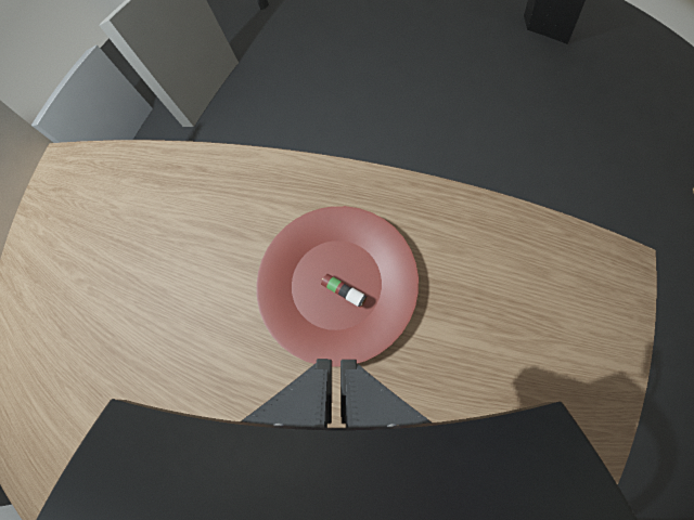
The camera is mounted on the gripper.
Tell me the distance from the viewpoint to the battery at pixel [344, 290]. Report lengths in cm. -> 31.4 cm
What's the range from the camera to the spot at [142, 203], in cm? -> 41.9 cm
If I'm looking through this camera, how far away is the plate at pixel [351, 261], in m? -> 0.337 m
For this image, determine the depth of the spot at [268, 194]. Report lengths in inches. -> 15.1 in
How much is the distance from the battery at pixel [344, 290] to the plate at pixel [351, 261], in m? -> 0.039 m
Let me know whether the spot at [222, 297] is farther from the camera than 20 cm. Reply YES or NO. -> YES
